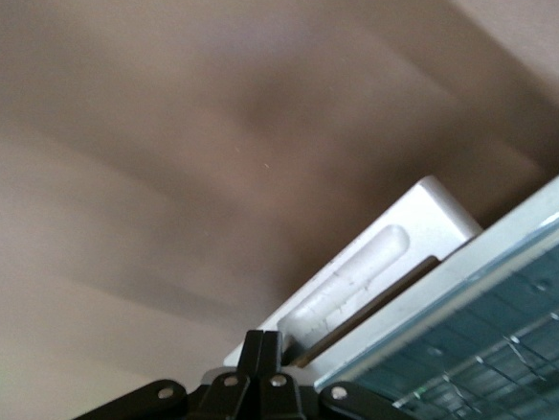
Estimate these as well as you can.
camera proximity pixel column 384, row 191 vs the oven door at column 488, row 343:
The oven door at column 488, row 343
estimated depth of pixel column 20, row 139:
23 centimetres
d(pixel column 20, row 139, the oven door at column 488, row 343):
31 centimetres
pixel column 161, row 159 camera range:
24 centimetres
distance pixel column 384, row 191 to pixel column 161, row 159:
15 centimetres
